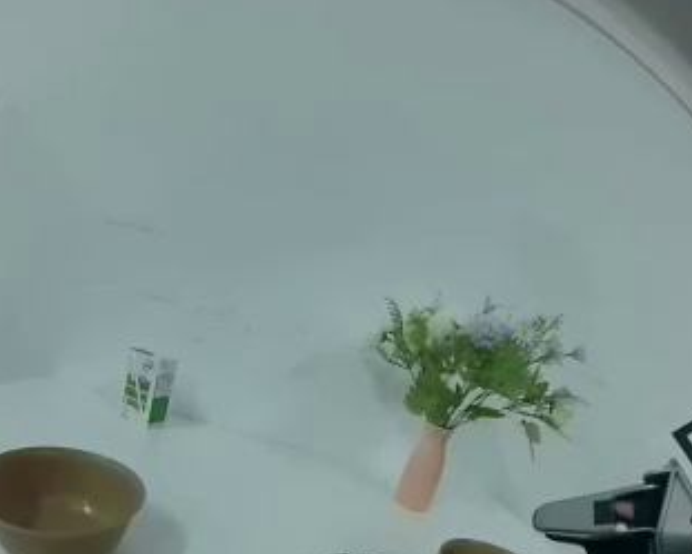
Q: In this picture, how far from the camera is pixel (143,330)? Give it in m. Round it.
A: 0.54 m.
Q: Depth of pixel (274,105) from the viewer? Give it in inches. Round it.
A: 26 in.
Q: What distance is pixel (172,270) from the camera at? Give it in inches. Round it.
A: 22 in.
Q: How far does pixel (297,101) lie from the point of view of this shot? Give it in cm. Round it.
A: 66 cm.
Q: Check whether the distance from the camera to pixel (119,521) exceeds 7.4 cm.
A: Yes.
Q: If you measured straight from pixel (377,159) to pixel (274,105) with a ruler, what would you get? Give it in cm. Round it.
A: 22 cm.
